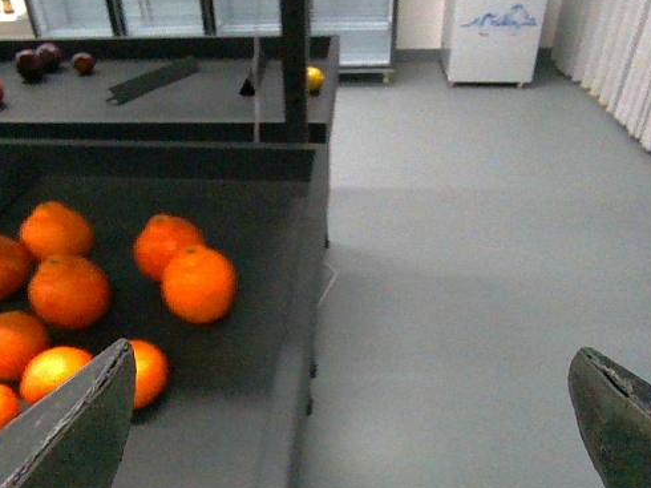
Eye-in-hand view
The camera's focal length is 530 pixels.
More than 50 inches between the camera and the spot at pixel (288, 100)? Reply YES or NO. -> NO
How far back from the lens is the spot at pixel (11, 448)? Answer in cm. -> Around 6.9 centimetres.
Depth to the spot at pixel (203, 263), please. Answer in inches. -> Roughly 25.4 inches from the viewpoint.
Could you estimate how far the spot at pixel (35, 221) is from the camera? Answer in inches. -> The depth is 29.0 inches.
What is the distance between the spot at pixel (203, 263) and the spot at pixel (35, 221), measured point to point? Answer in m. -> Close to 0.286 metres.
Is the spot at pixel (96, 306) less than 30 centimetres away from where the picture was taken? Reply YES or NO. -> NO
